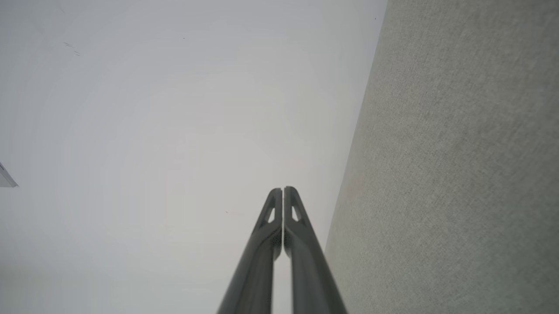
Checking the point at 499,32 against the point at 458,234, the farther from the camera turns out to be the point at 458,234.
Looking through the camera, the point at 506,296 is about 11.9 cm away.
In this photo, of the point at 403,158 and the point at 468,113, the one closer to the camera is the point at 468,113.
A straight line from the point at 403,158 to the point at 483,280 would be 12.3 cm long.
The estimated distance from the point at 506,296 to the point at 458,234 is 4.4 cm.
